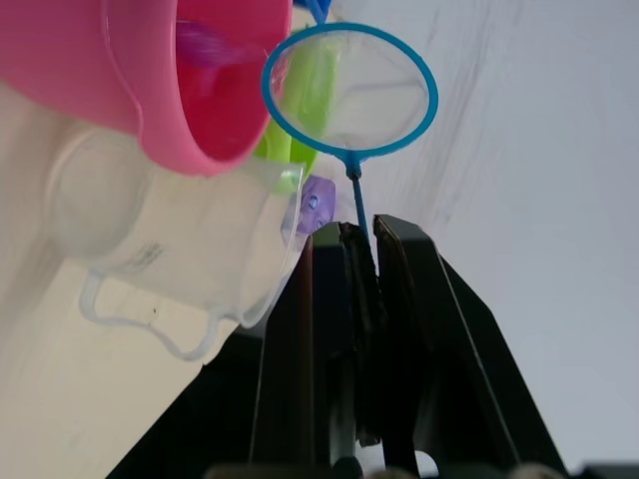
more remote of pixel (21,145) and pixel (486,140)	pixel (486,140)
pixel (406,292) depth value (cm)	6
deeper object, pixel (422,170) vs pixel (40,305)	pixel (422,170)
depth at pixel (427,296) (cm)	6
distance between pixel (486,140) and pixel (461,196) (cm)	10
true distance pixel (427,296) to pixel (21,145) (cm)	21
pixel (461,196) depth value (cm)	70
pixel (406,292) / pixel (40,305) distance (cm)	25
